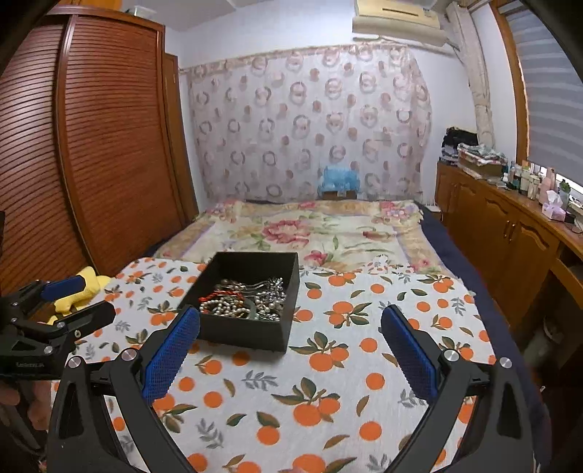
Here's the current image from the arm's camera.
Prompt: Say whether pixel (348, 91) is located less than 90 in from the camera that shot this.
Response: Yes.

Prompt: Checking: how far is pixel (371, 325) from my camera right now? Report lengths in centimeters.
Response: 26

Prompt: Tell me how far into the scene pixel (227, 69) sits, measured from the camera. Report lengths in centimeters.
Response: 161

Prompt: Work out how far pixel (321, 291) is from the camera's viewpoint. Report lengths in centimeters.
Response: 32

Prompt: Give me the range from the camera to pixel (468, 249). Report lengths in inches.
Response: 50

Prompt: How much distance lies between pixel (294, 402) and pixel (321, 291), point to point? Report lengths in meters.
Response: 0.17

